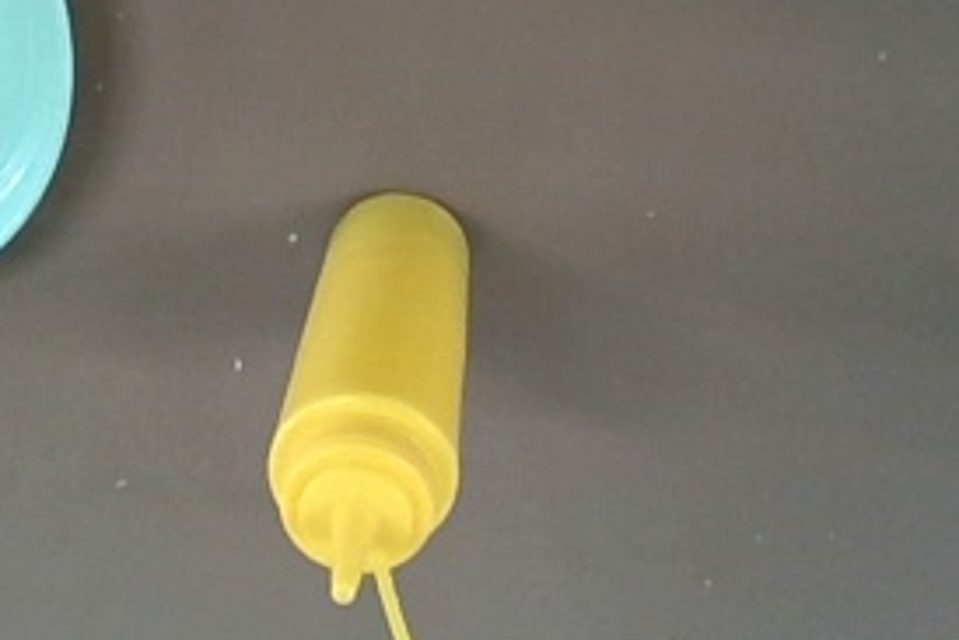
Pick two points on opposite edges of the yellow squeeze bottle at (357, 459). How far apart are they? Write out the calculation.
Physical size: about 4.6 cm
Endpoints: (270, 457), (456, 462)
Size in pixels = sqrt((456 - 270)^2 + (462 - 457)^2) = 186 px
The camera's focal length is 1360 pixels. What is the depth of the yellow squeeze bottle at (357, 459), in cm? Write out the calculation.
Depth = focal length * physical size / size in pixels = 1360 * 4.6 / 186 = 33.6 cm
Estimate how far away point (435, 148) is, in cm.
45.1
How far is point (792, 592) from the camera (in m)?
0.508
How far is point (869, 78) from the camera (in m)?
0.424
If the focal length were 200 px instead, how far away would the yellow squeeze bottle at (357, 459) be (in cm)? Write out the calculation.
Depth = focal length * physical size / size in pixels = 200 * 4.6 / 186 = 4.9 cm
